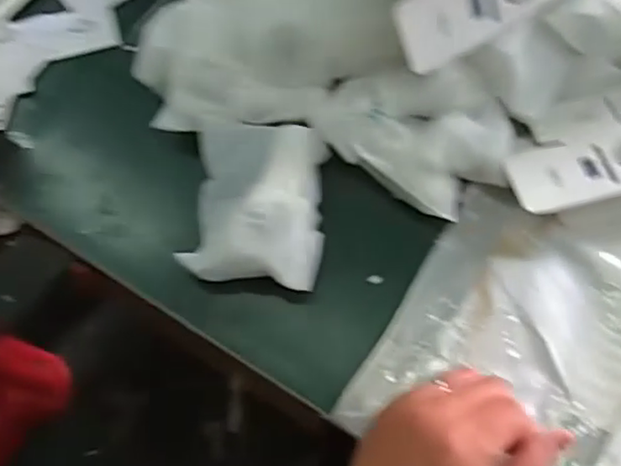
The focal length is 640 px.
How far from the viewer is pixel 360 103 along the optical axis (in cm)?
47.2

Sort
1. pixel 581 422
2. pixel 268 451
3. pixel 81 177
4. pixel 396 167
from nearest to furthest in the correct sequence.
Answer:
pixel 581 422, pixel 396 167, pixel 81 177, pixel 268 451

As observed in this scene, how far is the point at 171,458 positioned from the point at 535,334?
0.843 metres

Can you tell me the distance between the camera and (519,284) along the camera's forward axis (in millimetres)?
438

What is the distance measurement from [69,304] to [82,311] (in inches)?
1.09

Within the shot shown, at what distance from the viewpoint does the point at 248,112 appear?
484mm

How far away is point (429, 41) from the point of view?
0.415m

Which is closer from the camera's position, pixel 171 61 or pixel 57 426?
pixel 171 61

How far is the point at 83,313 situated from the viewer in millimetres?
1219

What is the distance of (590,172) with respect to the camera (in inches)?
17.20

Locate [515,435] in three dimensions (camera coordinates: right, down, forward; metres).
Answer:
(0.106, 0.105, 0.321)

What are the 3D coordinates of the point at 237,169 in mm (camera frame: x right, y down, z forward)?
(-54, -47, 483)

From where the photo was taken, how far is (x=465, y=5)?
417mm

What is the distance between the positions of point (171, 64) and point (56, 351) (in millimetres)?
868

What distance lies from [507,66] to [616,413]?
0.249 meters

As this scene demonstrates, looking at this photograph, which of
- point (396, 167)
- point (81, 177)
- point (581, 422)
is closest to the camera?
point (581, 422)

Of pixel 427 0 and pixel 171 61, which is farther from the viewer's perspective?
pixel 171 61

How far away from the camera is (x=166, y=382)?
1.155 meters

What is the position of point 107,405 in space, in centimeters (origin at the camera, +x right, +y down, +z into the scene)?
(-35.6, 30.6, 116.3)

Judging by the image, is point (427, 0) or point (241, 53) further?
point (241, 53)

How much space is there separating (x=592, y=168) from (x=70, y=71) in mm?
419

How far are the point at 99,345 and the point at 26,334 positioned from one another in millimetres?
132

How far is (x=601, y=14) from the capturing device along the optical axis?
0.441m
